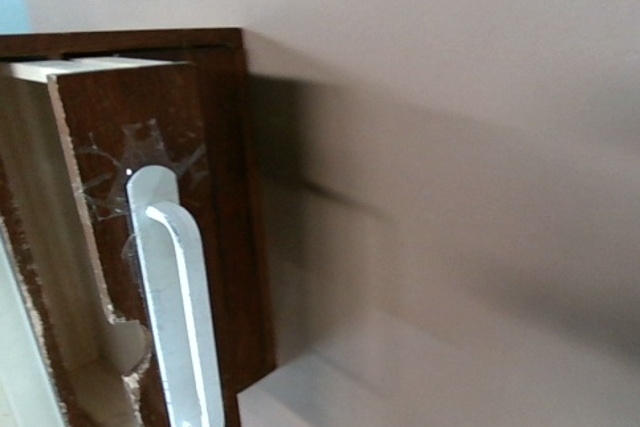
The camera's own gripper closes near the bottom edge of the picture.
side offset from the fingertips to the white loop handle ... left: 4 inches
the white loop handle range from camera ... 13 inches
